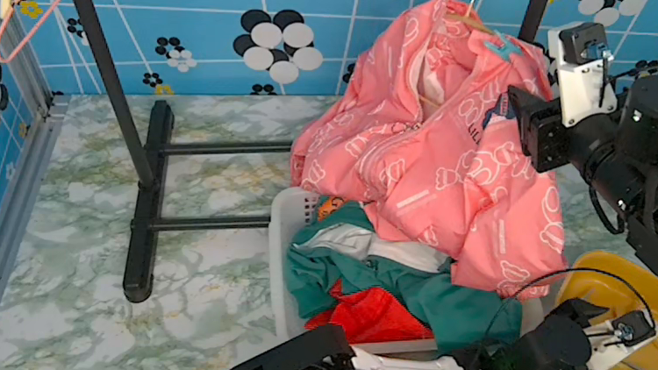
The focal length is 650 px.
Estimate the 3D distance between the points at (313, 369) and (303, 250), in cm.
35.5
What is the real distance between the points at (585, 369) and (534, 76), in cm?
34.1
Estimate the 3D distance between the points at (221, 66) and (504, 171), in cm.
66.4
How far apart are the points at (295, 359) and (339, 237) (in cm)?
34.7
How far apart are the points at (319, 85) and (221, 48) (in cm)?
19.7
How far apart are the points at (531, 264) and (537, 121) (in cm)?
16.4
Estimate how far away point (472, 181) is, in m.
0.726
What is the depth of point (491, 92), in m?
0.758
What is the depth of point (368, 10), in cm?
111.3
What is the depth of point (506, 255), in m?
0.697
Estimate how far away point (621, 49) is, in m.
1.179
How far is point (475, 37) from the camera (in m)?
0.730
